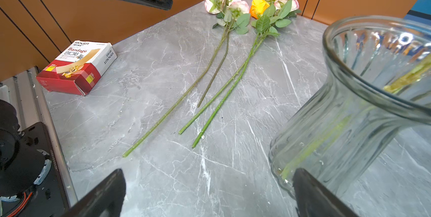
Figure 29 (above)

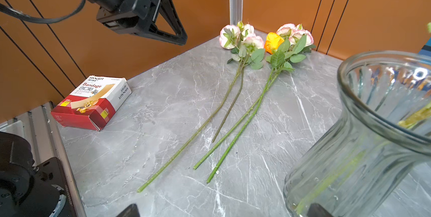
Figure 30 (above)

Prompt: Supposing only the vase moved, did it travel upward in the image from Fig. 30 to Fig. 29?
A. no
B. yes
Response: B

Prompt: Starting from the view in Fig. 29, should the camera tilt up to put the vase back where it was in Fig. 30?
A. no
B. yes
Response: B

